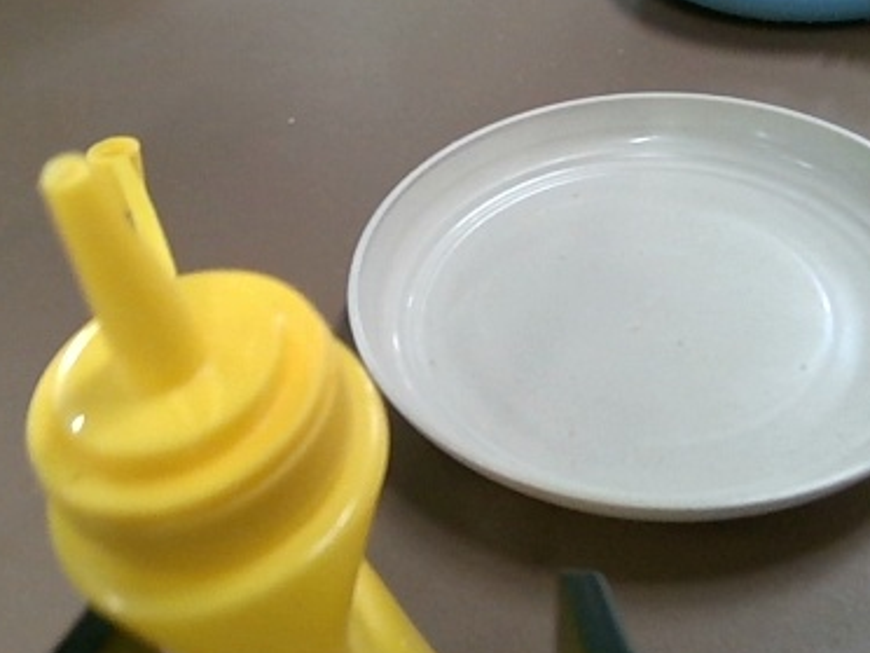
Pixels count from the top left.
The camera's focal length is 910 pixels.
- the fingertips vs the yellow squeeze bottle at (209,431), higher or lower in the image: lower
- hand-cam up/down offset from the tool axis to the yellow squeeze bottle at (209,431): up 5.0cm
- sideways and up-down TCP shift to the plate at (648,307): right 8.8cm, up 3.3cm
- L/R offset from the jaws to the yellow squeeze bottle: left 1.3cm
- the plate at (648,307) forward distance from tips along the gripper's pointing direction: 14.7cm
